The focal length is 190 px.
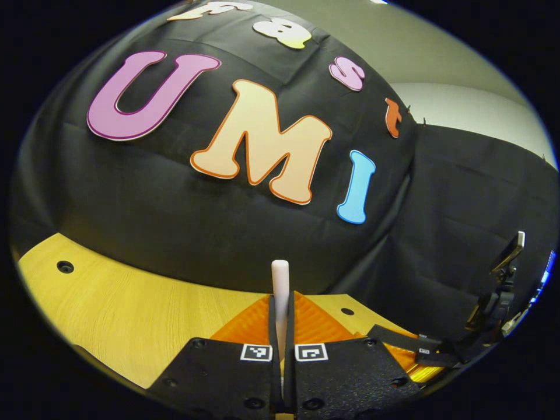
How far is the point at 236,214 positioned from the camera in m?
0.450

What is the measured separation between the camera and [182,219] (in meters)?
0.391

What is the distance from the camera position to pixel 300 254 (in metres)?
0.560

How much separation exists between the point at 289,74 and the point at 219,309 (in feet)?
2.482

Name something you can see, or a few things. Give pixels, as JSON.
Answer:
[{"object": "dark stand", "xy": [500, 291]}, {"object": "pale wall", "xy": [467, 107]}]

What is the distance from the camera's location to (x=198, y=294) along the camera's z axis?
404 mm

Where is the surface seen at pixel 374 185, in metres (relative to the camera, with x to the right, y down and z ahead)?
(0.372, -0.113, 0.664)

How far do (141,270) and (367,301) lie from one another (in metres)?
0.980

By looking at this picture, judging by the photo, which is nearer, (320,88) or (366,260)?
(320,88)

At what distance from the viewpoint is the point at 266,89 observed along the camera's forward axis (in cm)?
40.2

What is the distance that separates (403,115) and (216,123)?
3.084 feet

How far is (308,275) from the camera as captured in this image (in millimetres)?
598

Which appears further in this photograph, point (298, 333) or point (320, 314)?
point (320, 314)

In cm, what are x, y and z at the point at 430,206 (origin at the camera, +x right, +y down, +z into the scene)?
(68.9, -2.6, 65.2)

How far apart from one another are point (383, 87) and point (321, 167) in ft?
2.174

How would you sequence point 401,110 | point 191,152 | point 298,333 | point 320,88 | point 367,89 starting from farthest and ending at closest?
point 401,110, point 367,89, point 320,88, point 191,152, point 298,333

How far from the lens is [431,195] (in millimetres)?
659

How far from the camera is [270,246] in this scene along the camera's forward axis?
0.509 meters
